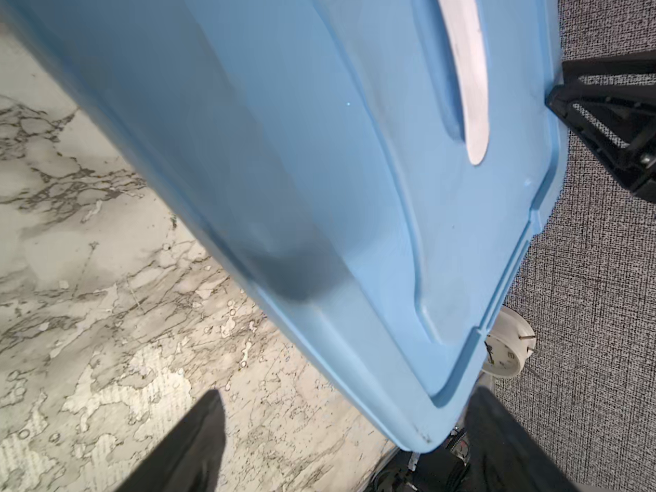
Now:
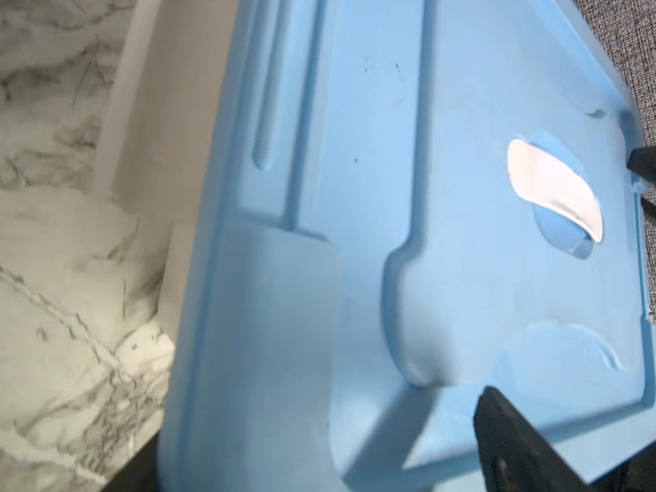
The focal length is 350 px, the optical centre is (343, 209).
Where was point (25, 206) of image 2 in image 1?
out of view
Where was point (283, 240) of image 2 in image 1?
moved
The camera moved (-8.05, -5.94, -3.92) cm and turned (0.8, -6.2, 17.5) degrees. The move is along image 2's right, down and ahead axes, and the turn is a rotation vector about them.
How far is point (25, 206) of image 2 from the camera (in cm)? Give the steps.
Same point in image 1: out of view, so can't triangulate
Depth ≈ 18.2 cm
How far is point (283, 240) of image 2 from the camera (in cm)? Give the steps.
Same point in image 1: it moved, so can't triangulate
Depth ≈ 7.0 cm
